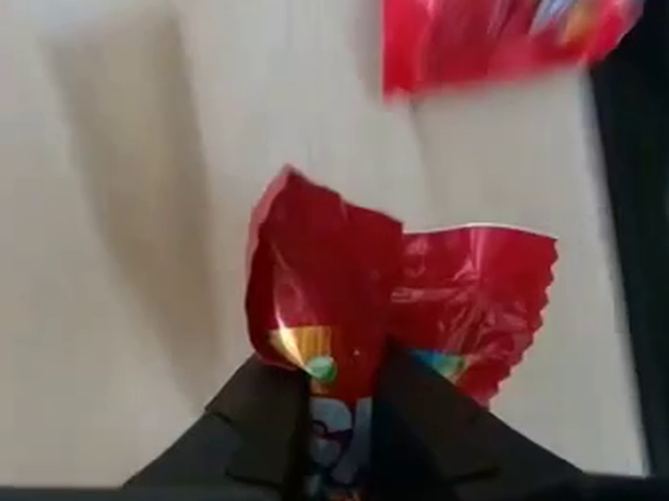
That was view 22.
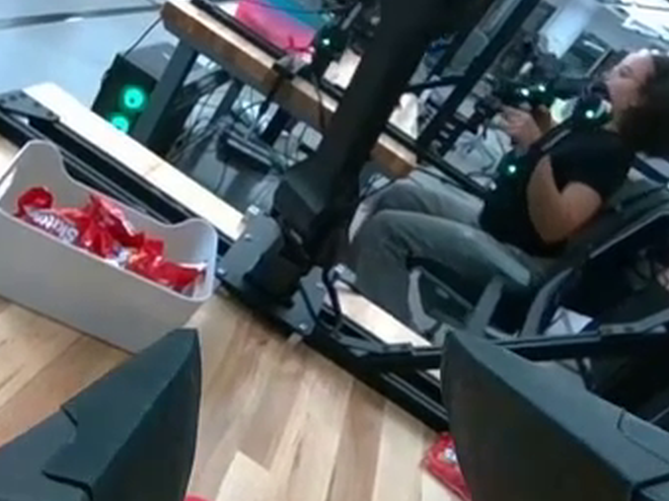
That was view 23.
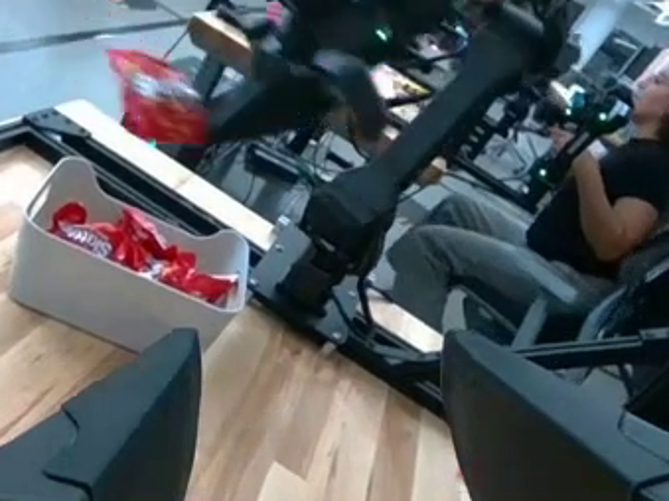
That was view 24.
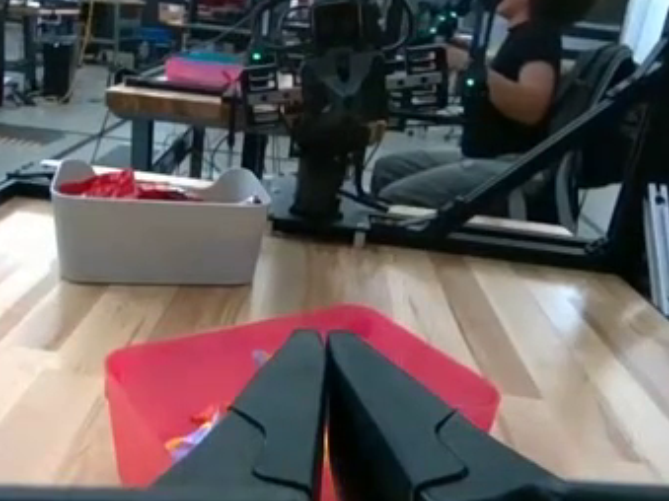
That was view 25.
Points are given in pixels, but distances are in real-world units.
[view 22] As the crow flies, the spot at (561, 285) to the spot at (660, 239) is 0.035 meters.
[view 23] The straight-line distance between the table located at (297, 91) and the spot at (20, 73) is 1.675 meters.
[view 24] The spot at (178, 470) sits 0.085 meters from the camera.
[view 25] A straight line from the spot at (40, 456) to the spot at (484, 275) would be 0.505 meters long.
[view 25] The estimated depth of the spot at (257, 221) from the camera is 0.569 meters.
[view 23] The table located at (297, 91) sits 1.643 meters from the camera.
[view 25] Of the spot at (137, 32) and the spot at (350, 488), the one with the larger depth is the spot at (137, 32).
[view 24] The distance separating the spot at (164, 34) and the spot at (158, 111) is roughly 4.171 meters.
